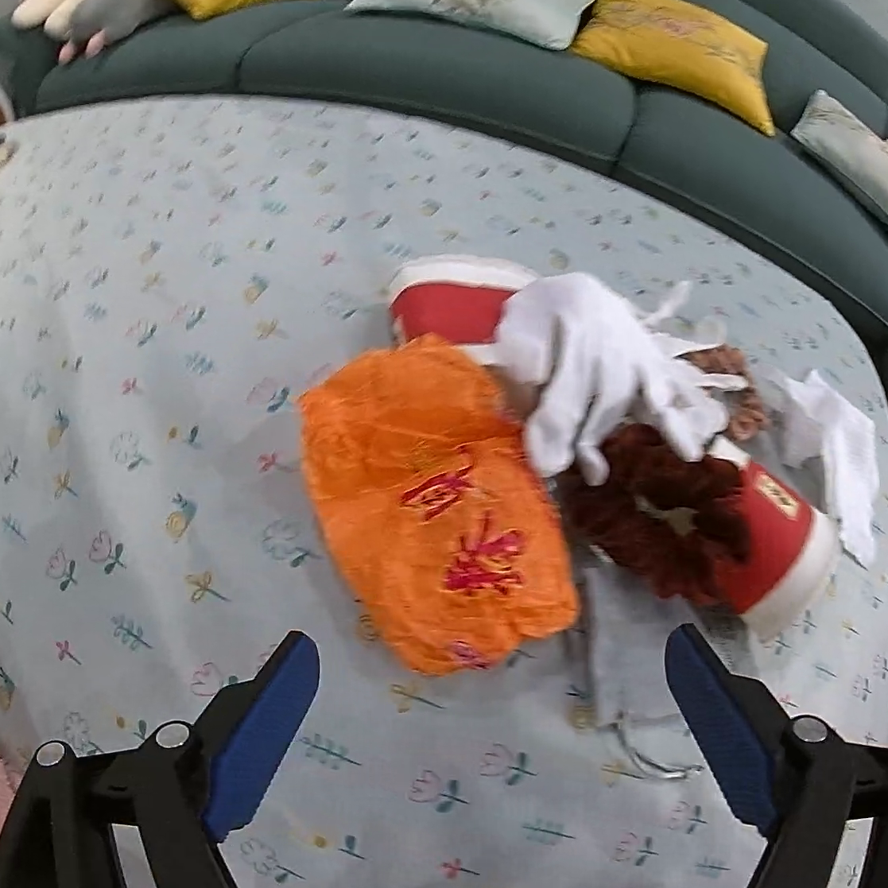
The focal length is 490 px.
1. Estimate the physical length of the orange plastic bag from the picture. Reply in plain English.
From one end to the other, the orange plastic bag is roughly 0.126 metres.
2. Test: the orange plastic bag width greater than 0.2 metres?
nope
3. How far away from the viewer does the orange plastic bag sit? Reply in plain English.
The estimated depth of the orange plastic bag from the camera is 0.184 metres.
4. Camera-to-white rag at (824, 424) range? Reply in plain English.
In camera coordinates, the white rag at (824, 424) has a depth of 0.266 metres.
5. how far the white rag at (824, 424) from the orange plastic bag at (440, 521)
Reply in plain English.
distance from the white rag at (824, 424) to the orange plastic bag at (440, 521) is roughly 0.260 metres
